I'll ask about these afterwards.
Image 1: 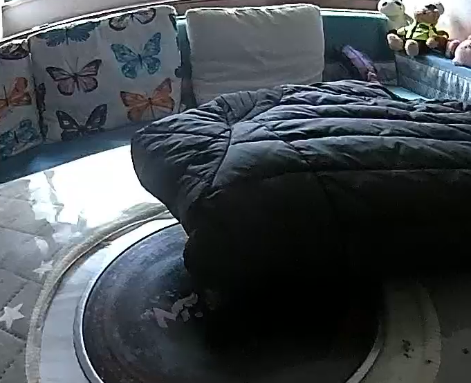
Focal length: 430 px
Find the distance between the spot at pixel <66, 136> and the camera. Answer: I'd estimate 6.2 ft.
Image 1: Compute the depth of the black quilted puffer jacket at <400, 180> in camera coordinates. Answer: Looks like 1.0 ft.
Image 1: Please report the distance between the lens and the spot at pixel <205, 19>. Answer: Around 6.6 ft.
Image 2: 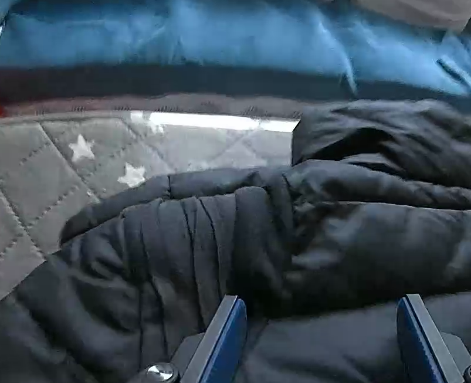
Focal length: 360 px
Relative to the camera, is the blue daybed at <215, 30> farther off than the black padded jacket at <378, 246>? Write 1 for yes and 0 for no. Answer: 1
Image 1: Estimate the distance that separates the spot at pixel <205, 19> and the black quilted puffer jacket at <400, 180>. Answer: Looks like 6.3 ft.
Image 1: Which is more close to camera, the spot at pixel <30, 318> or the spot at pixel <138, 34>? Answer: The spot at pixel <30, 318>, by the look of it.
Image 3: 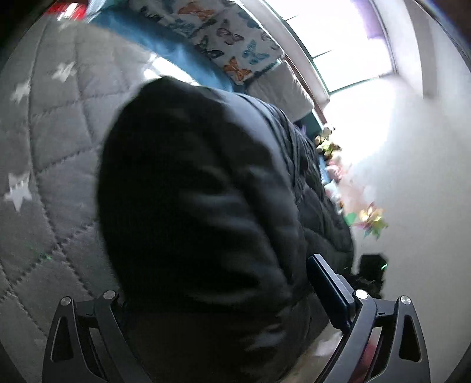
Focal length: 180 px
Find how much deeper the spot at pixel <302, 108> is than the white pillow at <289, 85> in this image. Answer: Something like 0.7 ft.
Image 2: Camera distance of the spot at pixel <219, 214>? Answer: It's about 0.5 ft away.
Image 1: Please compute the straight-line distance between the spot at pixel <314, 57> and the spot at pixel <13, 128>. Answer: It comes to 4.9 ft.
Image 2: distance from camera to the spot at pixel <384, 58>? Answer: The depth is 3.9 ft.
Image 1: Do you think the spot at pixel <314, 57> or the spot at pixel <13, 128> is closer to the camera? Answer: That's the spot at pixel <13, 128>.
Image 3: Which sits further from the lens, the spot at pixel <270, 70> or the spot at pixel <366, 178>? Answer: It's the spot at pixel <366, 178>.
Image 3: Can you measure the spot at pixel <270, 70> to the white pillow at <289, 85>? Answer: 0.8 ft
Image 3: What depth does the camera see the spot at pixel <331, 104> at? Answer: About 7.5 ft from the camera.
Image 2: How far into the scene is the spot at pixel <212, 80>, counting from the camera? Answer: It's roughly 3.7 ft from the lens.
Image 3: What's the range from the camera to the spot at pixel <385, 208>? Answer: About 4.5 ft.
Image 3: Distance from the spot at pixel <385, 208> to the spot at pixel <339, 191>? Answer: 1.9 ft
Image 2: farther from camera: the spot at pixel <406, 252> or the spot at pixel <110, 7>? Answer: It would be the spot at pixel <110, 7>.
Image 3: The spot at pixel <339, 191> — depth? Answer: Close to 5.9 ft.
